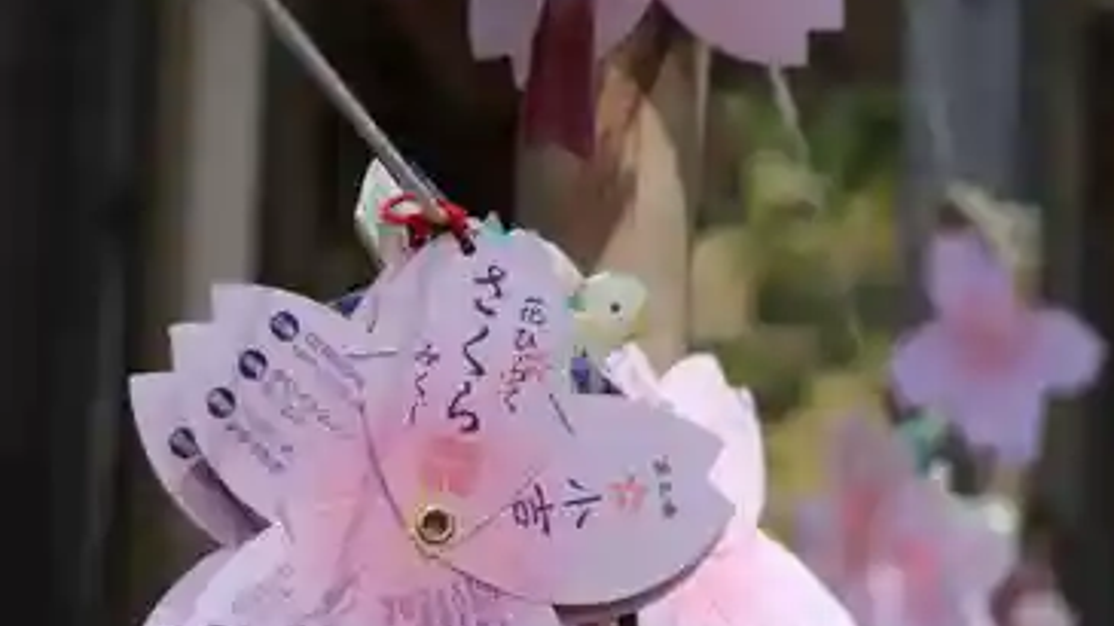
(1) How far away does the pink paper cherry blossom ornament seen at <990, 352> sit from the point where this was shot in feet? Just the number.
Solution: 5.7
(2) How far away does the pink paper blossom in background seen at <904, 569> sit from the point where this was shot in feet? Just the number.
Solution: 5.5
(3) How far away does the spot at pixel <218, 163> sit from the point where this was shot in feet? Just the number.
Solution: 6.3
